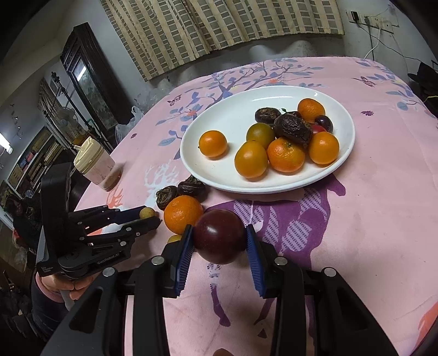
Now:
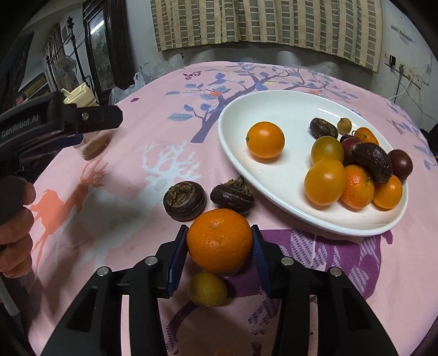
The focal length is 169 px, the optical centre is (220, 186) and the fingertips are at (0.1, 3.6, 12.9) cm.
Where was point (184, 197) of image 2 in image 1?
[165, 196]
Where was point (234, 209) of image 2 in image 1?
[190, 195]
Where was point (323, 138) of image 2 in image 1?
[252, 126]
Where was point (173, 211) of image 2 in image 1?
[161, 206]
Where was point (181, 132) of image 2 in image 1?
[168, 153]
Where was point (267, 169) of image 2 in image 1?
[219, 163]
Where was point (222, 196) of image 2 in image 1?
[182, 189]
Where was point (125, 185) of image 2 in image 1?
[135, 200]
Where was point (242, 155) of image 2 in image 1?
[201, 159]
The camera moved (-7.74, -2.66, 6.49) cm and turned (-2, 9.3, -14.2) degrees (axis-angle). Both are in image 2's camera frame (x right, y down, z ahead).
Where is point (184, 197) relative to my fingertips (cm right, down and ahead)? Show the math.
In image 1: (165, 196)
Lens distortion: small
With the camera's turn undone = (165, 196) rotated by (2, -9.3, 14.2) degrees = (133, 172)
Shift in x = 133 - 184 = -51 px
Pixels from centre = 133 - 220 = -87 px
Depth = (focal length * move right - pixels from centre * move ahead) / shift = (169 * (-7.74) - (-87) * 6.49) / (-51) = (-1308.06 - (-564.63)) / (-51) = -743.43 / (-51) = 14.6 cm
Right of the camera = (x - centre x) * depth / focal length = (184 - 220) * 14.6 / 169 = -3.1 cm
Down from the camera = (y - centre y) * depth / focal length = (197 - 186) * 14.6 / 169 = 1.0 cm
From the fingertips = (right, down, depth) - fingertips = (-3.1, 1.0, 14.6) - (0.1, 3.6, 12.9) = (-3.2, -2.6, 1.7) cm
Between the fingers? no
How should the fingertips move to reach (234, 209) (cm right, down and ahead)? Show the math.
In image 1: (190, 195)
Lens distortion: small
With the camera's turn undone = (190, 195) rotated by (2, -9.3, 14.2) degrees = (160, 178)
Shift in x = 160 - 234 = -74 px
Pixels from centre = 160 - 220 = -60 px
Depth = (focal length * move right - pixels from centre * move ahead) / shift = (169 * (-7.74) - (-60) * 6.49) / (-74) = (-1308.06 - (-389.4)) / (-74) = -918.66 / (-74) = 12.4 cm
Right of the camera = (x - centre x) * depth / focal length = (234 - 220) * 12.4 / 169 = 1.0 cm
Down from the camera = (y - centre y) * depth / focal length = (209 - 186) * 12.4 / 169 = 1.7 cm
From the fingertips = (right, down, depth) - fingertips = (1.0, 1.7, 12.4) - (0.1, 3.6, 12.9) = (0.9, -1.9, -0.5) cm
Between the fingers? no
